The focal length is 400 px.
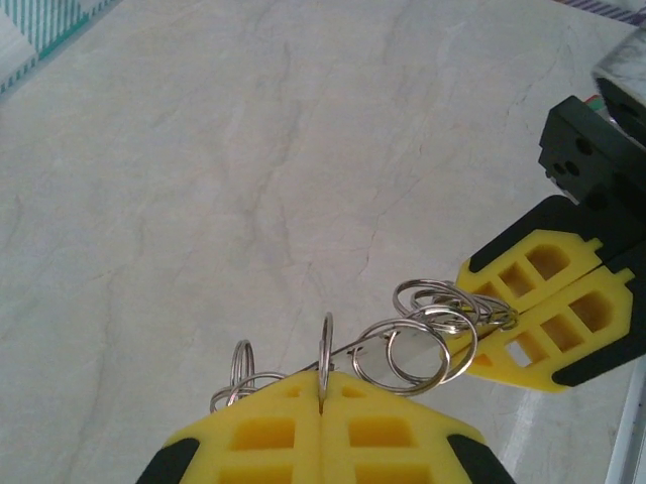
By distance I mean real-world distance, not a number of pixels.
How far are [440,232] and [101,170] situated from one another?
35.9cm

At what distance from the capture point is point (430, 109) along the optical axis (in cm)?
44.4

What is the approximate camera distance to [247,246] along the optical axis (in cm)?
38.1

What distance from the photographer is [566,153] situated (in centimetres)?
13.8

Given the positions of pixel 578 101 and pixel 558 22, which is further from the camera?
pixel 558 22

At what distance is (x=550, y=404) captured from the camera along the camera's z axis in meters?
0.32

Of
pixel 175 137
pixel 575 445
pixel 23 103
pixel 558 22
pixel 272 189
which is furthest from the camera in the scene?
pixel 558 22

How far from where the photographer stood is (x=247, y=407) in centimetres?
7.2

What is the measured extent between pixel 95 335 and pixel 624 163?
1.263 ft

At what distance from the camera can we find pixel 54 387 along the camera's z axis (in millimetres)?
331

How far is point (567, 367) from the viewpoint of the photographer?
122mm

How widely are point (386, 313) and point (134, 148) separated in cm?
32.0

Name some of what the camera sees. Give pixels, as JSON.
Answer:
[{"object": "keyring", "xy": [444, 321]}]

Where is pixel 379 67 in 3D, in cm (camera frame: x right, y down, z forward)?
(7.4, -21.2, 47.3)

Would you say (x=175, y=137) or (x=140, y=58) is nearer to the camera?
(x=175, y=137)

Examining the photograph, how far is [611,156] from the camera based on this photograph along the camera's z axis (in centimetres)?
12.0

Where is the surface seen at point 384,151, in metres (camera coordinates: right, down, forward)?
(0.071, -0.098, 0.422)

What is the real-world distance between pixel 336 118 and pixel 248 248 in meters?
0.18
